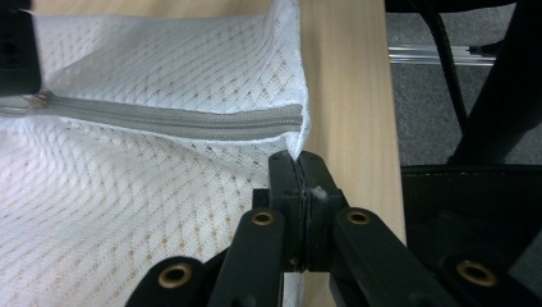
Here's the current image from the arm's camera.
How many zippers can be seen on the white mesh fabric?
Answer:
There is one zipper on the mesh fabric.
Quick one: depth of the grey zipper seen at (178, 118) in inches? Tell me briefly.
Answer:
The camera is separated from the grey zipper seen at (178, 118) by 5.2 inches.
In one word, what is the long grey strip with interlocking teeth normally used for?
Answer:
Fastening
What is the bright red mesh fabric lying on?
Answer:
The mesh fabric is white, and it's lying on a wooden surface.
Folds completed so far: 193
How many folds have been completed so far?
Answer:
193 folds
